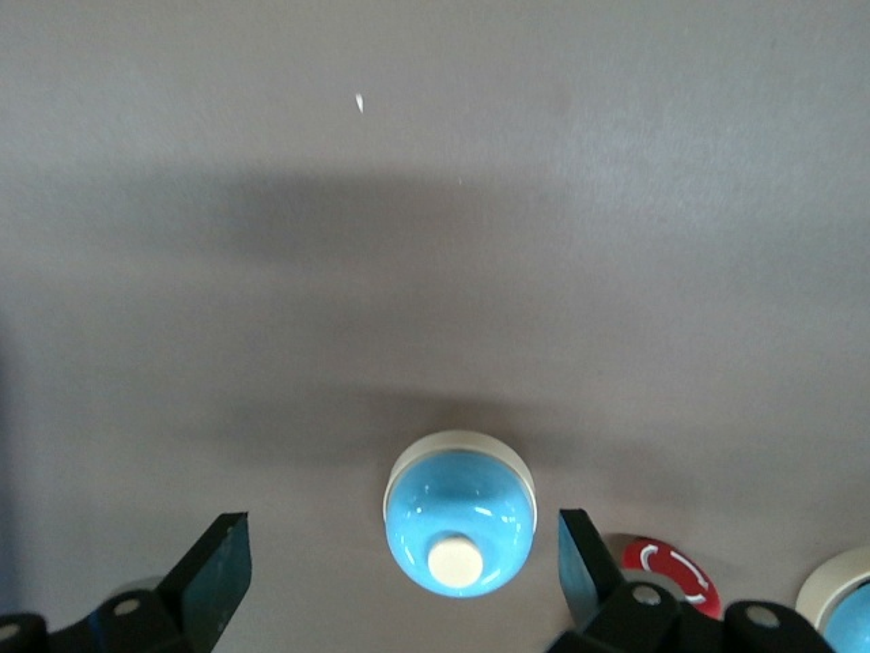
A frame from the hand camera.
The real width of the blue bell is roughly 5.8 cm.
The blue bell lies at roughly 18.9 cm from the camera.
